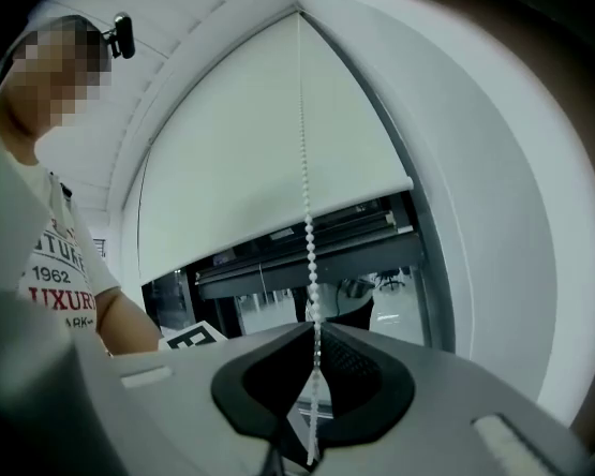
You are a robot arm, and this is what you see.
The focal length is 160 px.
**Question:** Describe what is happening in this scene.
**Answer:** A wide-angle view from a gripper looks up at a window with a partly lowered pale roller blind. A white beaded chain hangs down between the gripper's dark jaws. On the left stands a person in a printed light shirt with a device on their head, their face pixelated.

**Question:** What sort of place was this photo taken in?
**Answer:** Indoors, beside a window

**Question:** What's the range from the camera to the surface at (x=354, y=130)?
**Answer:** 302 mm

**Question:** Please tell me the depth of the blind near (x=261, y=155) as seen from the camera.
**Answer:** 400 mm

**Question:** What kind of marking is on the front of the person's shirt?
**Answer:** Printed letters and numbers

